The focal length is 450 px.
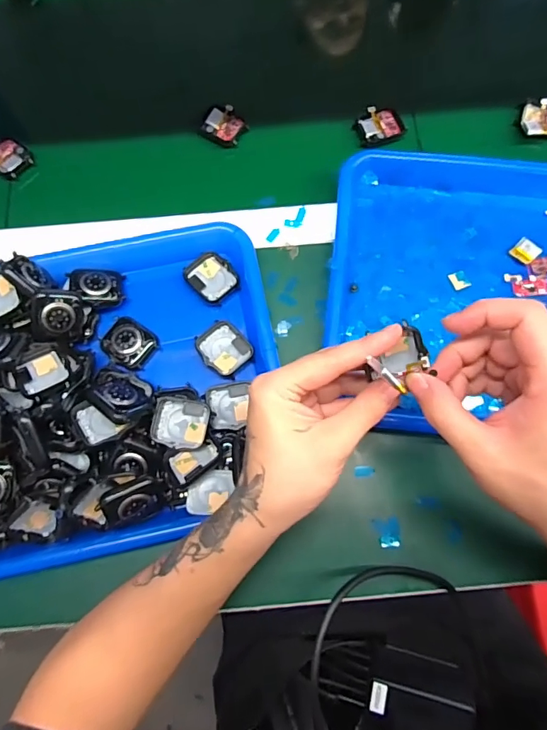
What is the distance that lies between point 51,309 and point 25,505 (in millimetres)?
148

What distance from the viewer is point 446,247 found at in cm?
40.6

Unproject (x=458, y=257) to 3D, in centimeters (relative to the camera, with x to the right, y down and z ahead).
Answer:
(16.6, -9.7, 40.4)

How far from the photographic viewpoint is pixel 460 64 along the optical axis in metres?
1.319

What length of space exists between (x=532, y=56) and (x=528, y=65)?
0.022 m

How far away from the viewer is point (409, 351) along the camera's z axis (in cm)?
28.1

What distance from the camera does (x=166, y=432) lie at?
35.2 cm

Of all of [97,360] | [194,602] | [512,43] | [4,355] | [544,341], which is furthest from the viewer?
[512,43]

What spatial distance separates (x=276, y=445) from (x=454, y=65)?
1.516m

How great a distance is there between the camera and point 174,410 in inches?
13.98

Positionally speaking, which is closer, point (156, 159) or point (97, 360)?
point (97, 360)

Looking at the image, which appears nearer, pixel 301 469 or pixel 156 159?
pixel 301 469

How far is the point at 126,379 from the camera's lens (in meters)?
0.356

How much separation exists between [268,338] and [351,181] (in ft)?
0.542

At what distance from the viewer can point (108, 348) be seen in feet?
1.246

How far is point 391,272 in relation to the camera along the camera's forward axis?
1.318 ft

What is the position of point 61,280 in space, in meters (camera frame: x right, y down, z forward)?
(-0.184, -0.073, 0.390)

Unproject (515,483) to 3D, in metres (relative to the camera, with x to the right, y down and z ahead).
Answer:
(0.128, 0.063, 0.237)

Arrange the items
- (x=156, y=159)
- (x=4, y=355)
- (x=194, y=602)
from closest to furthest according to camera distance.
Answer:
1. (x=194, y=602)
2. (x=4, y=355)
3. (x=156, y=159)

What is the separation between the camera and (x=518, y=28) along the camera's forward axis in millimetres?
1196

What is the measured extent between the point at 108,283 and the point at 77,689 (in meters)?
0.294

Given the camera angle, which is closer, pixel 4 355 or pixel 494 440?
pixel 494 440

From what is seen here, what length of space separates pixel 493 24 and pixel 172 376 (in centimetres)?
143.0
